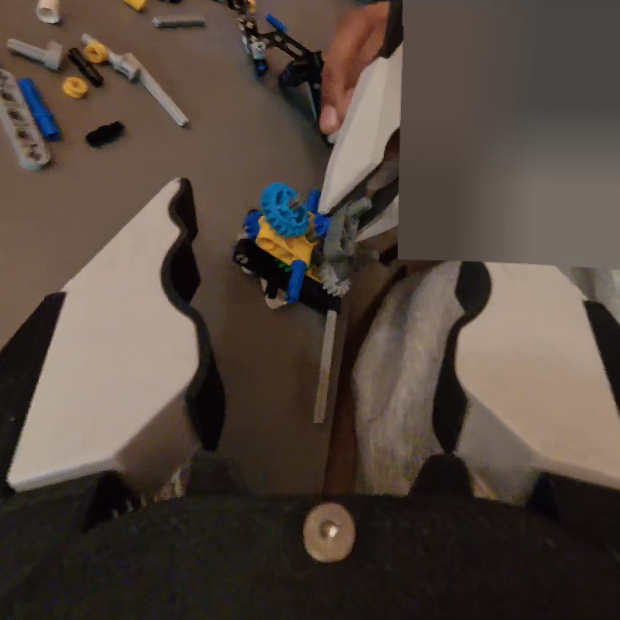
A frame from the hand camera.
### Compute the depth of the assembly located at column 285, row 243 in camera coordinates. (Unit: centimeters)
16.1cm

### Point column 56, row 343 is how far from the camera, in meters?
0.083m

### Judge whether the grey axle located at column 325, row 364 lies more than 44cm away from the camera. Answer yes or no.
no

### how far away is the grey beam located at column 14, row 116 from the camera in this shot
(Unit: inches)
5.8in

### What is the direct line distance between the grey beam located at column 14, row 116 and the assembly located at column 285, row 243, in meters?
0.100m

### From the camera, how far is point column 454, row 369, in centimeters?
7.6cm

